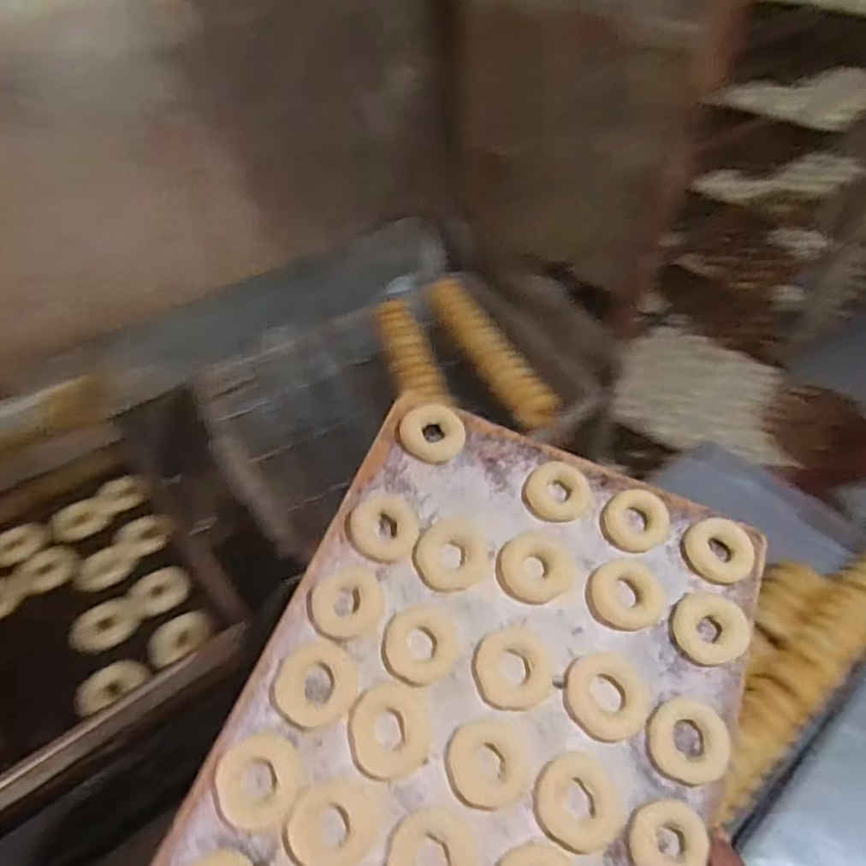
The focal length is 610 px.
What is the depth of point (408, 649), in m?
0.566
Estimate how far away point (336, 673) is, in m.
0.547
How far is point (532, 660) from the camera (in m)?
0.562
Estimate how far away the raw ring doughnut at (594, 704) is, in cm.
56.0
